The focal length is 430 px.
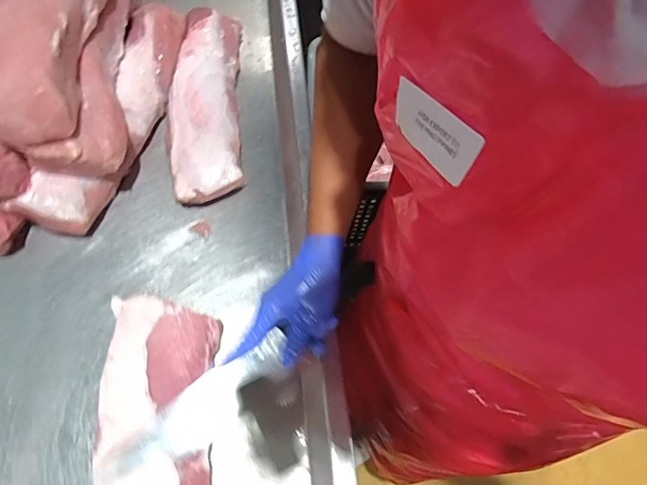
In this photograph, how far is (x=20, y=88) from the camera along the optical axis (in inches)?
18.90

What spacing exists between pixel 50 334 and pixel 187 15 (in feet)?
1.821

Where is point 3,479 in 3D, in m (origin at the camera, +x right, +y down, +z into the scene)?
(-0.358, 0.265, 0.444)

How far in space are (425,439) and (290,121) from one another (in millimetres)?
514

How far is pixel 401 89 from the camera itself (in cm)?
21.3

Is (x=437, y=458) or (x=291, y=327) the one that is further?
(x=437, y=458)

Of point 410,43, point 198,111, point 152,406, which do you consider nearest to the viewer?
point 410,43

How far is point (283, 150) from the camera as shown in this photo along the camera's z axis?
0.670 metres

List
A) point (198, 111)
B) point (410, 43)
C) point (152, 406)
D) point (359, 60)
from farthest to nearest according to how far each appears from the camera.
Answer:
point (198, 111) > point (152, 406) > point (359, 60) > point (410, 43)

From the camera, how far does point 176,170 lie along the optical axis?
2.002ft

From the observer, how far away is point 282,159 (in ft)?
2.171

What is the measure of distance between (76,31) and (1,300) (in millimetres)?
377

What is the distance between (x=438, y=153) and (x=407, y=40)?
0.054 m

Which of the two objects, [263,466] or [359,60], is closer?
[359,60]

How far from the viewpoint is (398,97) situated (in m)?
0.218

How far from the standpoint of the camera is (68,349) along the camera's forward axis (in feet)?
1.716

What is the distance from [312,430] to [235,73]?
1.829 feet

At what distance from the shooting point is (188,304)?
567 millimetres

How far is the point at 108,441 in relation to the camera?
1.437ft

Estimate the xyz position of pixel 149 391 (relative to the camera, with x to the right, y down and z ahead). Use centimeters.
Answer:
(-19.2, 16.4, 45.6)

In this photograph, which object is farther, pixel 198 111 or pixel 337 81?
pixel 198 111

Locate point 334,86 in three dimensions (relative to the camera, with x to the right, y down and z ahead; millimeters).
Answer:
(8, -147, 413)

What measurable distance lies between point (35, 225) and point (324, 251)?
17.14 inches
